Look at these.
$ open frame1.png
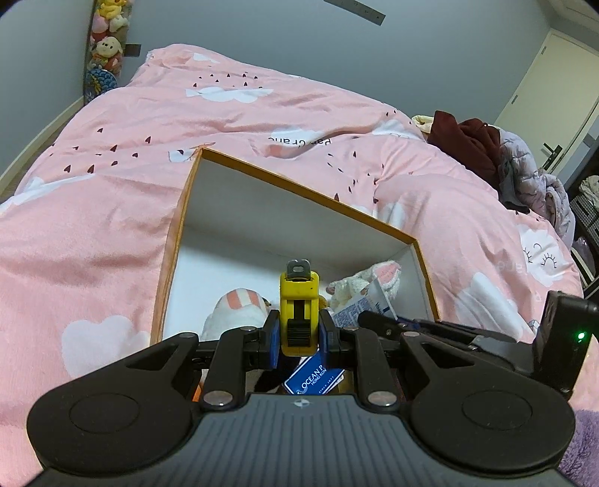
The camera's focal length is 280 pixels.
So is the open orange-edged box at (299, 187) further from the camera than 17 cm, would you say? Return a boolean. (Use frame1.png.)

true

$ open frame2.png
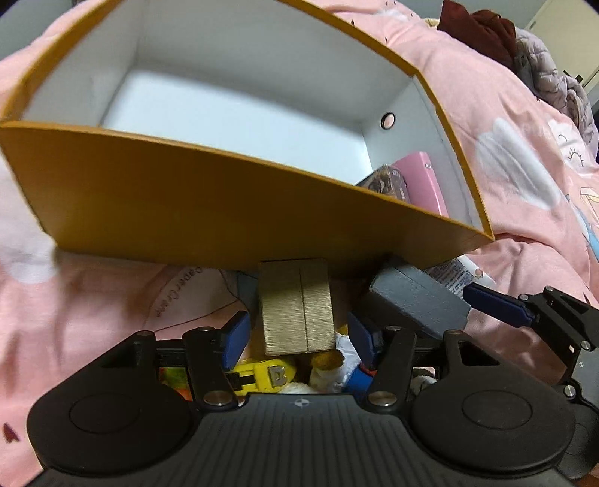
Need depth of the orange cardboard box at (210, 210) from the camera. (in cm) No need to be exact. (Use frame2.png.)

Depth: 12 cm.

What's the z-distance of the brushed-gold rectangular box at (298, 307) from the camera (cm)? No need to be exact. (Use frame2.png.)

Around 16 cm.

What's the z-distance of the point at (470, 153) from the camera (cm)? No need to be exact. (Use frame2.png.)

Looks like 25 cm.

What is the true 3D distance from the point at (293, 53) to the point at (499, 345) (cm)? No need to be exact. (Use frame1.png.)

Approximately 189 cm.

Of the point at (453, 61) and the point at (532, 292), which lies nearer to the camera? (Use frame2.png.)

The point at (532, 292), it seems.

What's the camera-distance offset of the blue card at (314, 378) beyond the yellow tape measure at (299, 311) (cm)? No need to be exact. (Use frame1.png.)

It's 9 cm deeper.

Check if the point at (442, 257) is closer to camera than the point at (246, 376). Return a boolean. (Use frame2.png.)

false

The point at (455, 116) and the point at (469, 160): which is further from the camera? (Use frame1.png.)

The more distant is the point at (455, 116).

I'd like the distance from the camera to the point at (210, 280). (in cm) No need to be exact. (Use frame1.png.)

29 cm or so.

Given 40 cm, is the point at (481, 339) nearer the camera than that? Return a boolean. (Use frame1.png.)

true

